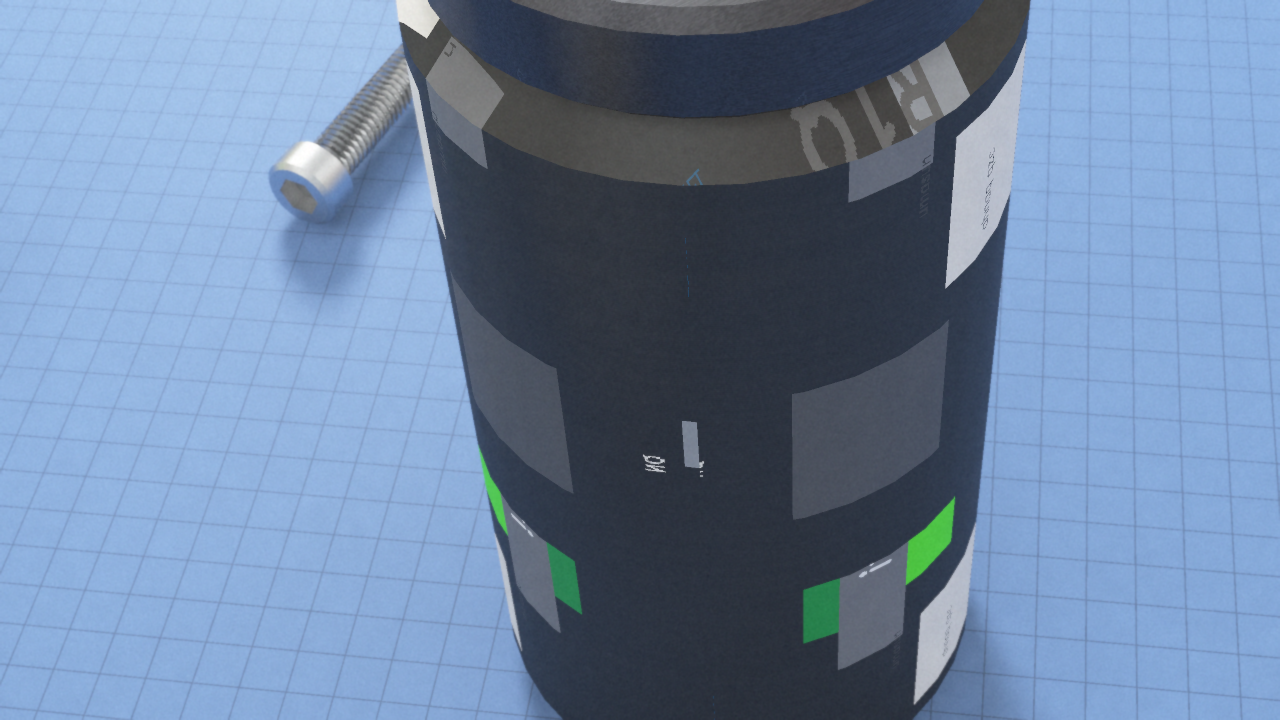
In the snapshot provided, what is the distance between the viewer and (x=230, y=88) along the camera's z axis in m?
0.436

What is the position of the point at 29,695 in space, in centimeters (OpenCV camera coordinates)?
(-10.0, 5.5, 33.8)

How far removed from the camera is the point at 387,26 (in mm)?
447

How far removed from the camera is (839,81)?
214 millimetres

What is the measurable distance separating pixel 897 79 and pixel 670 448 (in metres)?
0.057

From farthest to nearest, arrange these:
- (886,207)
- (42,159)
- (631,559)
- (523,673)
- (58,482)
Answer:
(42,159)
(58,482)
(523,673)
(631,559)
(886,207)

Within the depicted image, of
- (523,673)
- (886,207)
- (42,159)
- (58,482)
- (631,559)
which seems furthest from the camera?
(42,159)

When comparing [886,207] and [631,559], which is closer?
[886,207]

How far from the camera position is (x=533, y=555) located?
290 millimetres

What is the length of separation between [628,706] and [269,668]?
70 mm

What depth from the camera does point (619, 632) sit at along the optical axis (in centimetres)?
28.8

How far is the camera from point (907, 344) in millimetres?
247

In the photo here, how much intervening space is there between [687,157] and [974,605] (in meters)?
0.144

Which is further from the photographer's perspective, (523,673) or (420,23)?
(523,673)

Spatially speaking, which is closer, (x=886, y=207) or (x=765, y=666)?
(x=886, y=207)

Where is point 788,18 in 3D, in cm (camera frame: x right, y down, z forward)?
(1.5, -3.4, 20.6)

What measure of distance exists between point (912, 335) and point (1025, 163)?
0.170 meters

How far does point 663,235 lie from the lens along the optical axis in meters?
0.224

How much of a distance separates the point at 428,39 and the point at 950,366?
0.255ft

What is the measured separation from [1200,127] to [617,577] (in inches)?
7.55

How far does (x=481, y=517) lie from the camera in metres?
0.357

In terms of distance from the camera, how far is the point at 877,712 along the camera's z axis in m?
0.307

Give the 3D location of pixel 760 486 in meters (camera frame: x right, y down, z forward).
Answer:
(0.015, 0.016, 0.257)
